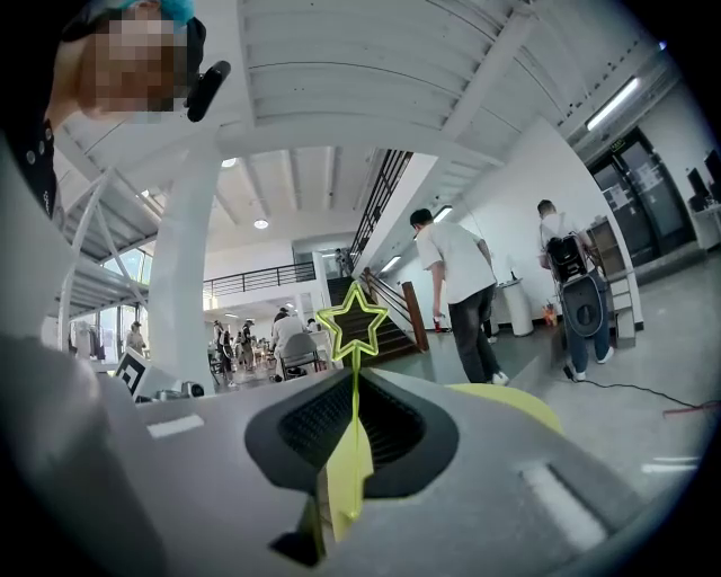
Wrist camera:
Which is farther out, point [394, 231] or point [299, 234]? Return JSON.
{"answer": "point [299, 234]"}
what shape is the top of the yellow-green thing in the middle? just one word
star
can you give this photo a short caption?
fisheye view of a busy indoor workspace
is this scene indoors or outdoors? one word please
indoors
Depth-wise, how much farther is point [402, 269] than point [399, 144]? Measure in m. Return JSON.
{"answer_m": 4.0}
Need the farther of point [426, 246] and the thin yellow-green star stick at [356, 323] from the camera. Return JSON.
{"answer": "thin yellow-green star stick at [356, 323]"}
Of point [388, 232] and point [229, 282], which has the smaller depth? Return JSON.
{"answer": "point [388, 232]"}
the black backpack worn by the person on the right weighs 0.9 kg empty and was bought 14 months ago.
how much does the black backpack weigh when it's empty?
0.9 kg
